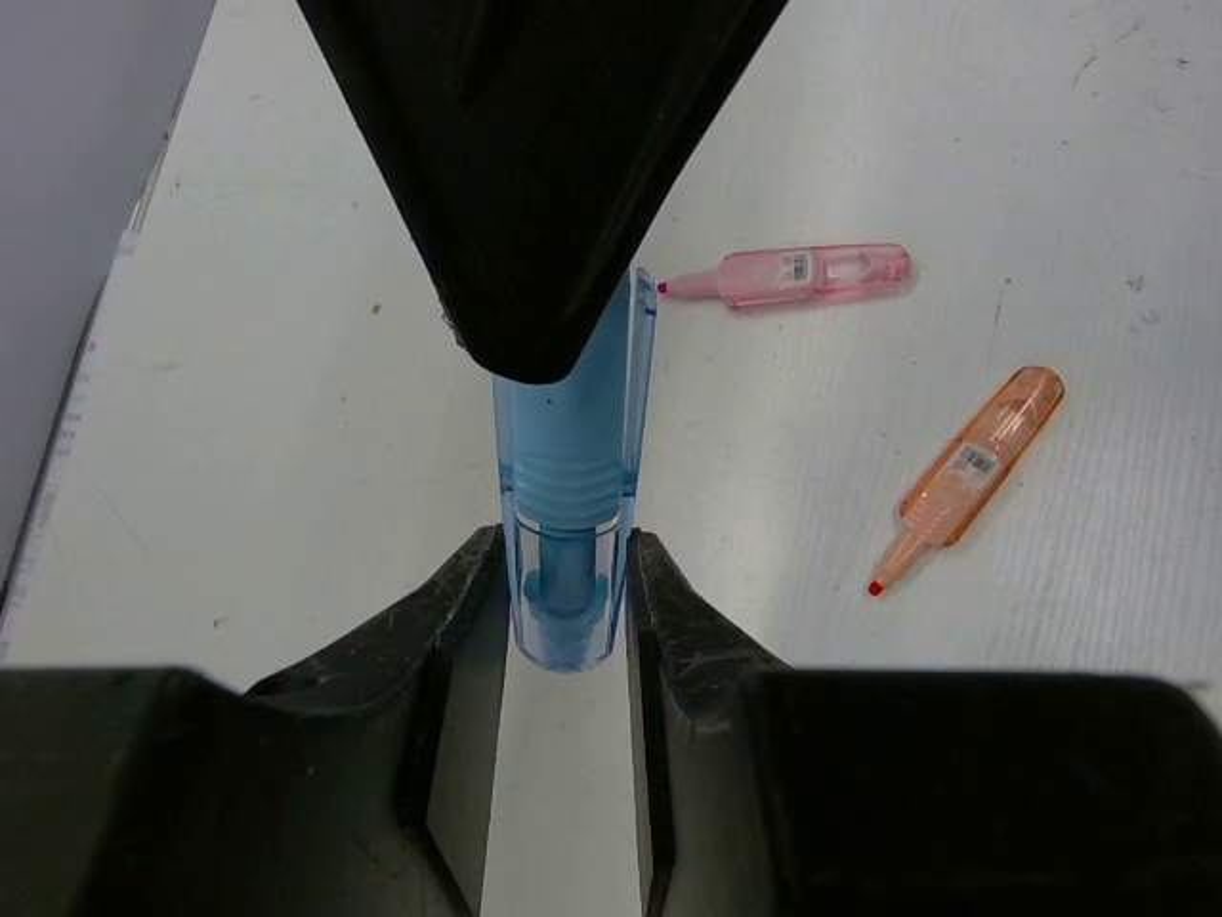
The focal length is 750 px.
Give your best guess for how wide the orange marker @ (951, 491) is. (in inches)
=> around 1.0 inches
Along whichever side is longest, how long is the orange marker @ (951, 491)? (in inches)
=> around 4.6 inches
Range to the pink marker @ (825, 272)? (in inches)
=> around 13.7 inches
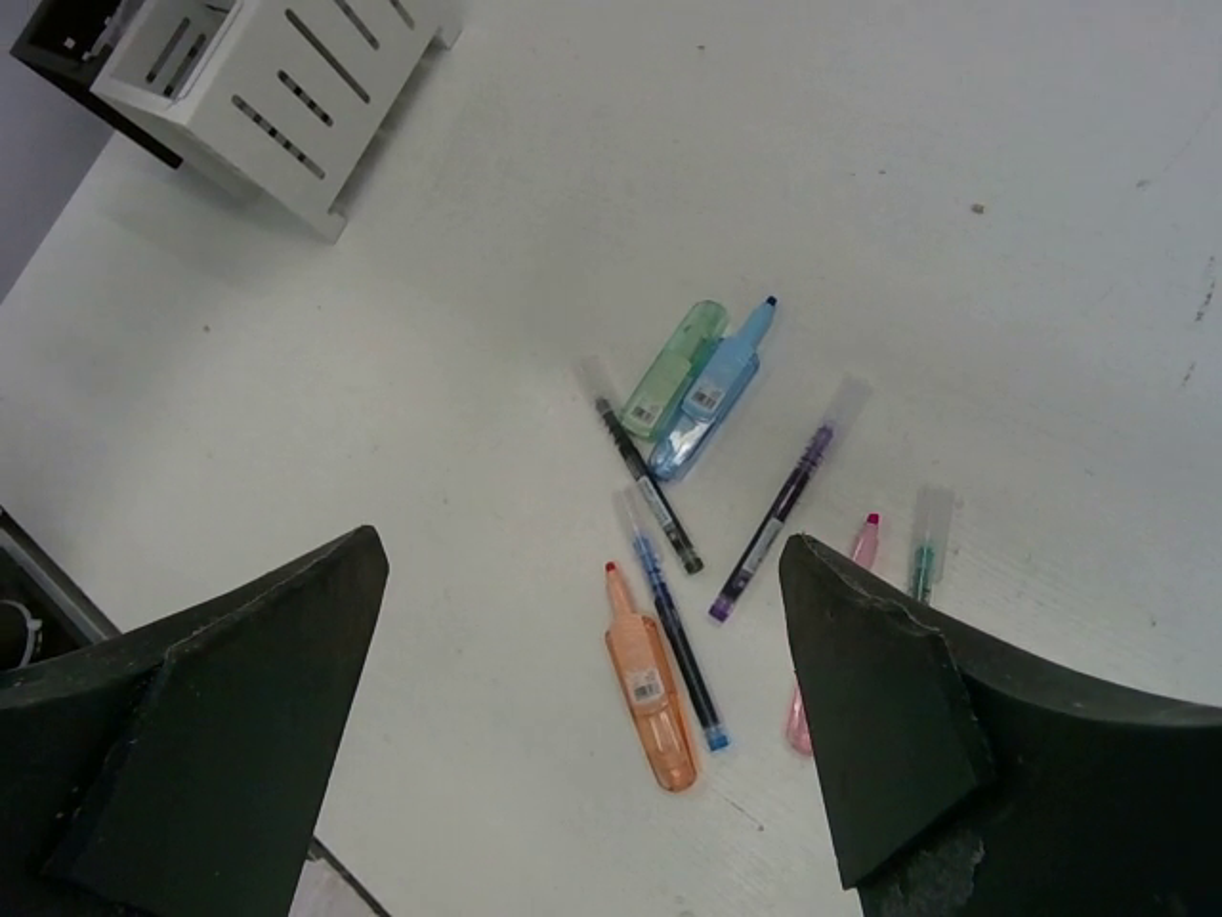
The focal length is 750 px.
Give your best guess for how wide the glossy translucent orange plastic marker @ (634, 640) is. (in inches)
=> around 1.0 inches
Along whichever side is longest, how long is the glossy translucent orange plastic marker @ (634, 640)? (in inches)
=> around 4.5 inches
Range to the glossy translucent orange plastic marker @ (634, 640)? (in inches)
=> around 14.9 inches
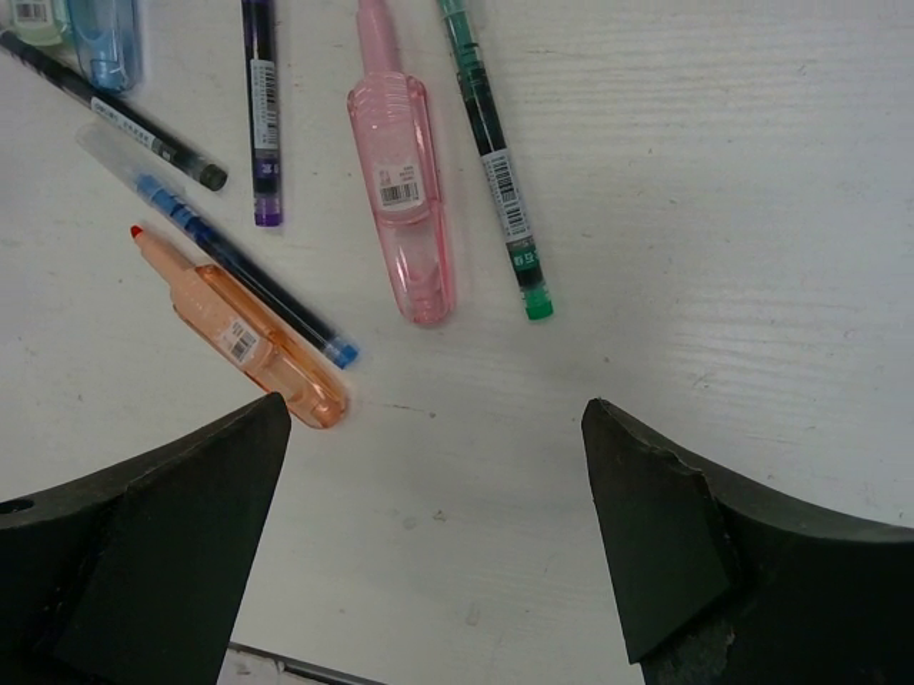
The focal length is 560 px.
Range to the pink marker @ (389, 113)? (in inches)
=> around 7.2 inches
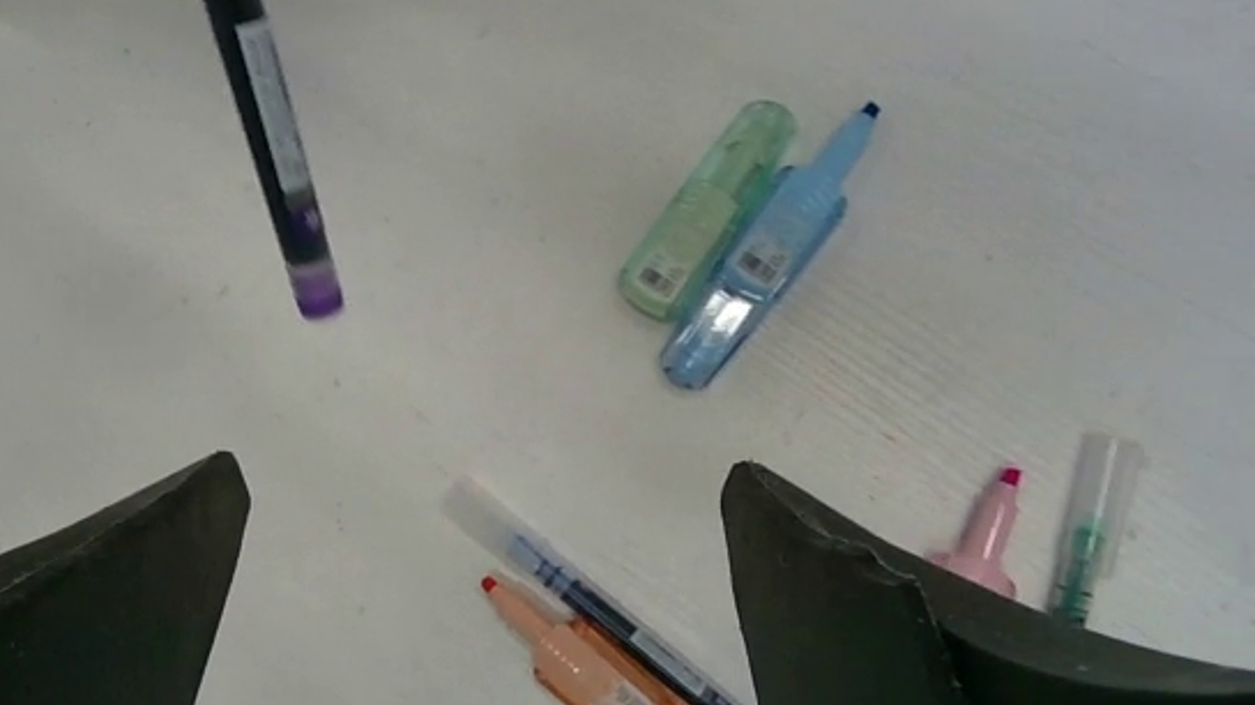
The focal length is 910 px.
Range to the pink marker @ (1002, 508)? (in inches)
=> around 11.2 inches
